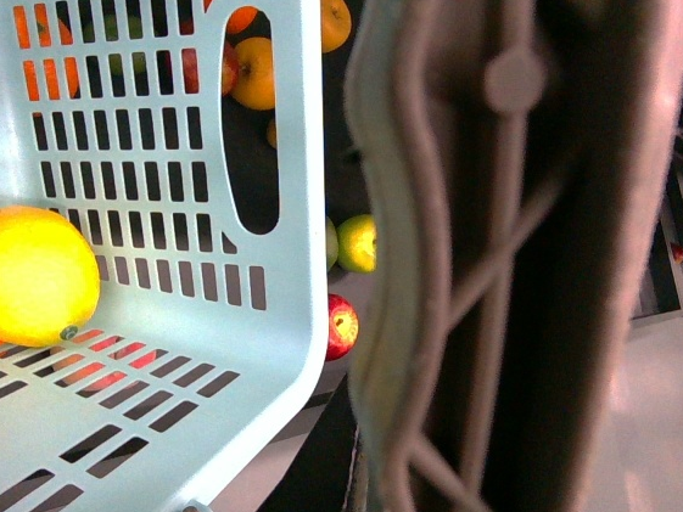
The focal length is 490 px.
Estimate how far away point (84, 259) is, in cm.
26.9
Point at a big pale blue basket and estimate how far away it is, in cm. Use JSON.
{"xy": [202, 376], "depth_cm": 24.2}
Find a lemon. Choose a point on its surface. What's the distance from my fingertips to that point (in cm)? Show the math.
Where the fingertips would meet: pixel (390, 374), depth ≈ 10.2 cm
Lemon: pixel (27, 276), depth ≈ 24.4 cm
Forward = object depth - fingertip depth = 24.4 - 10.2 = 14.2 cm
Right of the fingertips ≈ -17.1 cm
Down from the fingertips ≈ -1.9 cm
Straight-line distance = sqrt(forward^2 + right^2 + down^2) = sqrt(14.2^2 + (-17.1)^2 + (-1.9)^2) = 22.3 cm
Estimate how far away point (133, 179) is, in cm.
26.9
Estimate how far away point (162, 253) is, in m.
0.272
